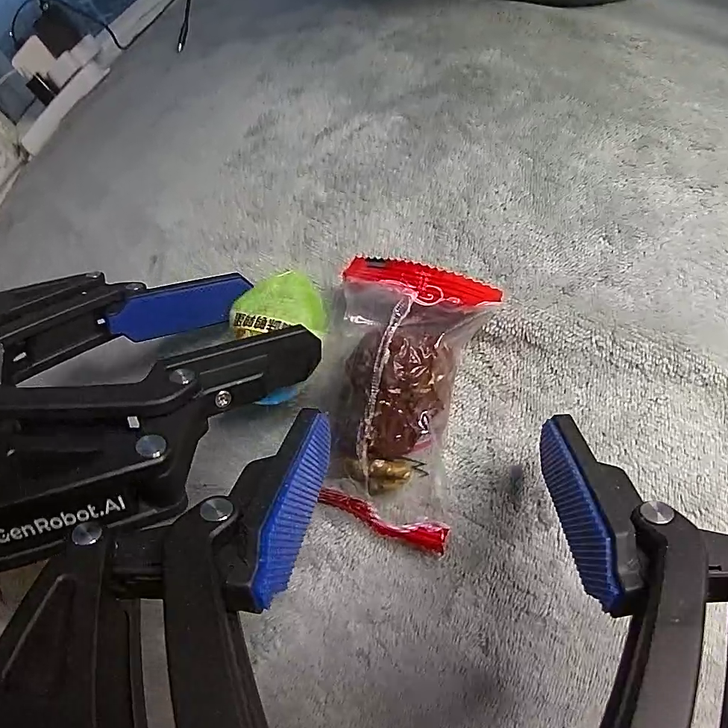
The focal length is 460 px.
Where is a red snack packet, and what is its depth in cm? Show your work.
Pixel: (408, 326)
Edge pixels: (367, 522), (427, 265)
Size in the image = √((427 - 367)² + (522 - 265)²) = 264 px
Physical size ≈ 8.4 cm
Depth = focal length × physical size / size in the image = 460 × 8.4 / 264 = 14.6 cm
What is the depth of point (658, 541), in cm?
6.6
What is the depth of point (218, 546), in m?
0.07
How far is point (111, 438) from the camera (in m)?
0.08
